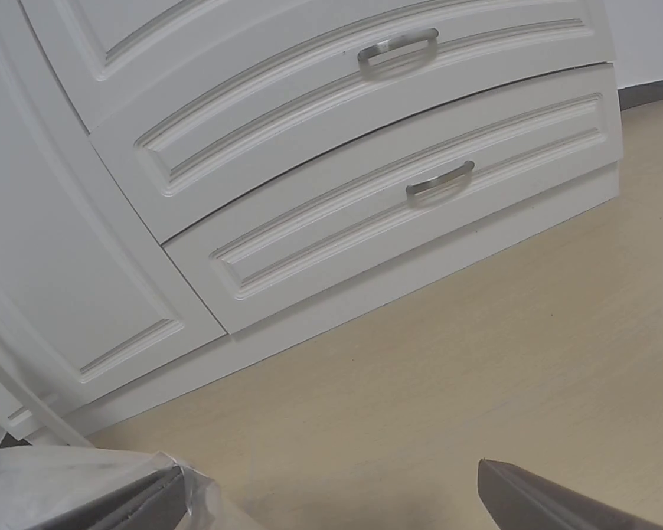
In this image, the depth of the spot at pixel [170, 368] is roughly 50.7 cm.
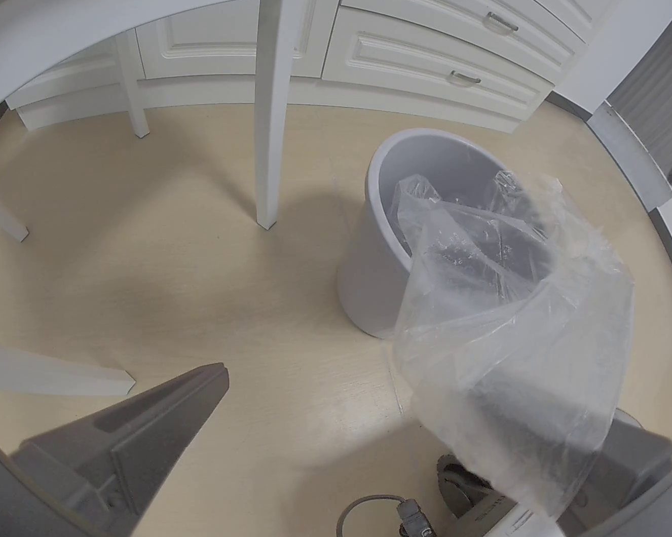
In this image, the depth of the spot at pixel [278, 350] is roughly 36.9 cm.
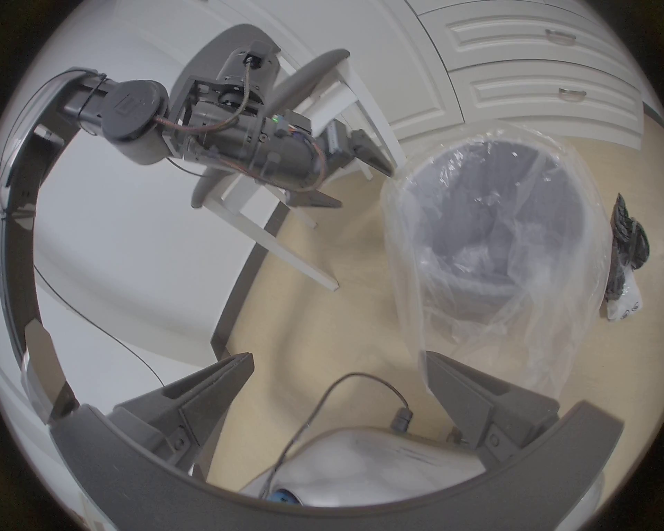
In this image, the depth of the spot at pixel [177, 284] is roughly 71.9 cm.
